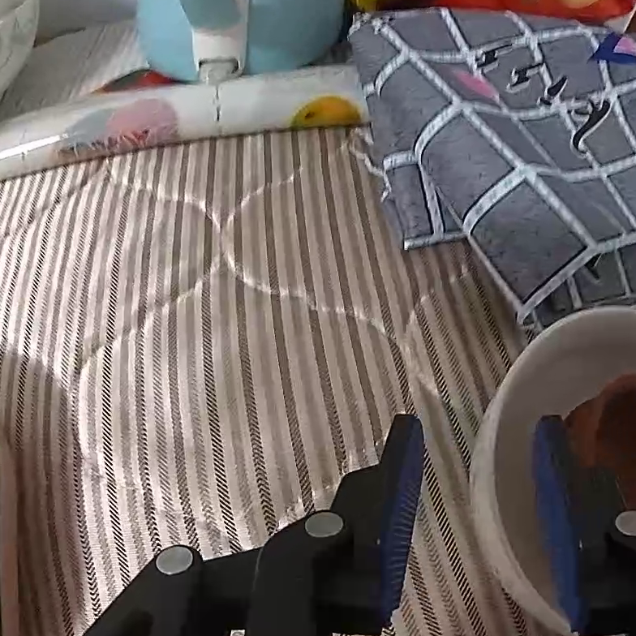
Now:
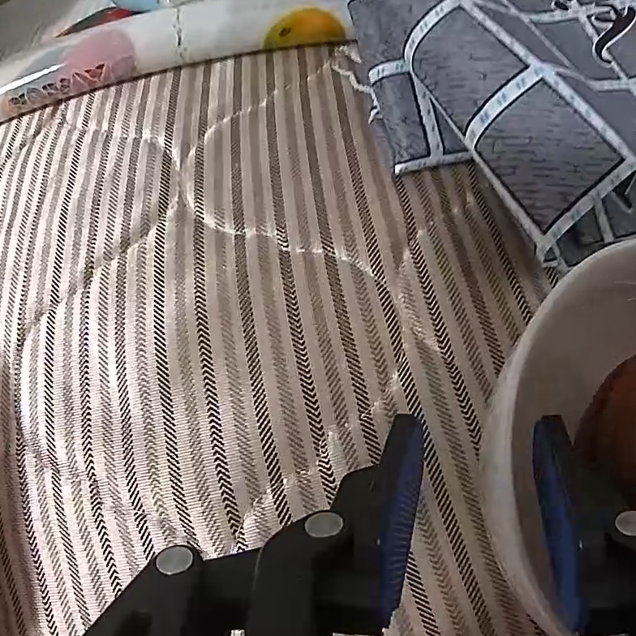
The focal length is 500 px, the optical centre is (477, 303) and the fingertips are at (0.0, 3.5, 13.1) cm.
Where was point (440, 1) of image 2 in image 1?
[445, 107]
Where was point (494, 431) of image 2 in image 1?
[482, 461]
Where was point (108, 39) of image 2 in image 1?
[152, 106]
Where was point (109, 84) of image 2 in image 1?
[151, 146]
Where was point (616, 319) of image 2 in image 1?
[581, 370]
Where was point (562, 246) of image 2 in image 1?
[539, 312]
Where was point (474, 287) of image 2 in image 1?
[466, 343]
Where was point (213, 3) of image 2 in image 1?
[248, 83]
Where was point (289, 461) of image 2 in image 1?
[317, 478]
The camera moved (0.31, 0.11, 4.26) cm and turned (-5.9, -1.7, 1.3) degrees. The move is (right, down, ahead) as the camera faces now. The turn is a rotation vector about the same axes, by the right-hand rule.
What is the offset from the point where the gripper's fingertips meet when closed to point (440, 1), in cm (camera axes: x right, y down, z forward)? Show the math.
Match in image 1: (445, 107)
Lens distortion: too large to triangulate
Depth ~ 15.2 cm
Right of the camera ~ -1.3 cm
Down from the camera ~ -10.6 cm
Offset = (right, down, depth) - fingertips = (-1.3, -10.6, 15.2) - (0.0, 3.5, 13.1) = (-1.3, -14.1, 2.1) cm
Would the fingertips close on that exact spot? no
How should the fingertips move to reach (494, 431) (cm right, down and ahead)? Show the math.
Match in image 1: (482, 461)
Lens distortion: too large to triangulate
Depth ~ 10.1 cm
Right of the camera = (x - centre x) * depth / focal length = (494 - 477) * 10.1 / 500 = 0.3 cm
Down from the camera = (y - centre y) * depth / focal length = (431 - 303) * 10.1 / 500 = 2.6 cm
Offset = (right, down, depth) - fingertips = (0.3, 2.6, 10.1) - (0.0, 3.5, 13.1) = (0.3, -0.9, -3.0) cm
Would the fingertips close on that exact spot? maybe
